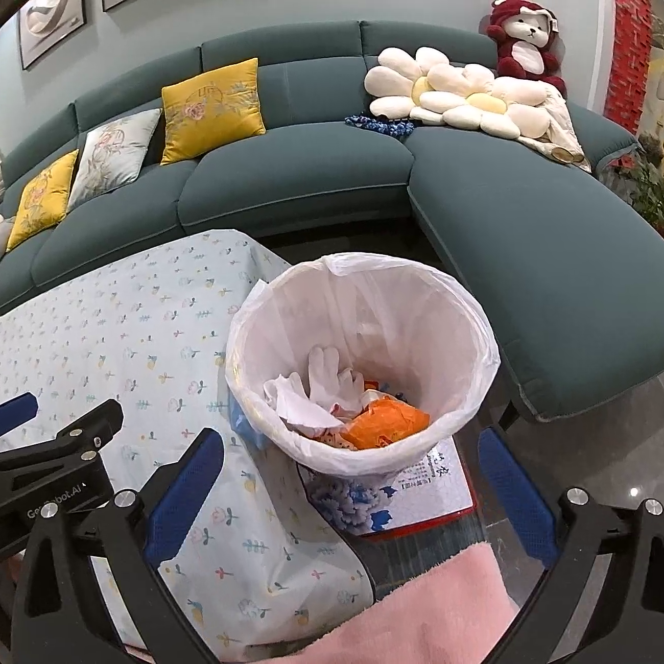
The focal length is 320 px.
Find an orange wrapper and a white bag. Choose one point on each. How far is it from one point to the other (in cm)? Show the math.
Orange wrapper: pixel (388, 420), depth ≈ 35.7 cm
White bag: pixel (399, 321), depth ≈ 41.1 cm
Gap across the image ≈ 11.9 cm
Depth gap = 41.1 - 35.7 = 5.4 cm
Straight-line distance = √(gap across the image² + depth gap²) = √(11.9² + 5.4²) = 13.1 cm
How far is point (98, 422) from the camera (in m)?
0.116
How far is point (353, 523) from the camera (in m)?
0.417
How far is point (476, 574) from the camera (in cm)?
17.6
